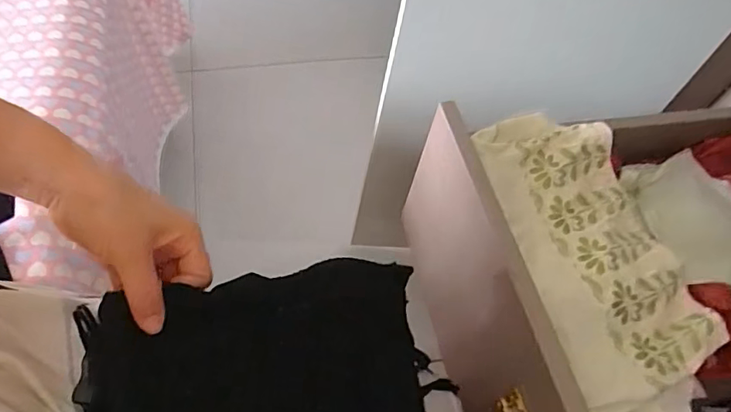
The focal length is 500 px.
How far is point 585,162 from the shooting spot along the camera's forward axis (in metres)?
0.545

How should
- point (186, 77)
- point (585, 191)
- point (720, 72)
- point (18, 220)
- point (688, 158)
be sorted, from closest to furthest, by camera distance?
point (18, 220) → point (585, 191) → point (688, 158) → point (720, 72) → point (186, 77)

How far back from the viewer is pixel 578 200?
541 millimetres

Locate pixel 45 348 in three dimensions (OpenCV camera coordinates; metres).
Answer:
(-0.228, 0.101, 0.339)

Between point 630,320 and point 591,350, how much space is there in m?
0.058

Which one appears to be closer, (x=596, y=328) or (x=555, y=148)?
(x=596, y=328)

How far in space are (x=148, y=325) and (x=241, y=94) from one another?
3.330 ft

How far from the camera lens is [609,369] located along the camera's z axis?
471 mm

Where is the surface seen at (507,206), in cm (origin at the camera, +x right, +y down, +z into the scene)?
(13.7, -0.1, 51.6)

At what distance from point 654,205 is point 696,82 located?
8.32 inches

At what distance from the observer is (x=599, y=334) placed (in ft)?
1.580

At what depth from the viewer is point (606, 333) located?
48.5cm

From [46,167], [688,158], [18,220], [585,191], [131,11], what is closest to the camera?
[46,167]

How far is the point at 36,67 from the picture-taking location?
1.821 ft

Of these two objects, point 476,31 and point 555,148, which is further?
point 476,31

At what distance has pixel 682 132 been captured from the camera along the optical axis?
605 mm

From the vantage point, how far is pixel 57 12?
1.936 feet

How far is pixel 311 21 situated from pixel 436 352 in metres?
1.194

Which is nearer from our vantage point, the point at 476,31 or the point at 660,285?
the point at 660,285

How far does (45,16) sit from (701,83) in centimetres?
82.4

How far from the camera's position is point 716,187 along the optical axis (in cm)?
58.8

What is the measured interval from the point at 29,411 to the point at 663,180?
0.629 meters

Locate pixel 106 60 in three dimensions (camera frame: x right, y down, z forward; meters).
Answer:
(-0.332, -0.187, 0.605)
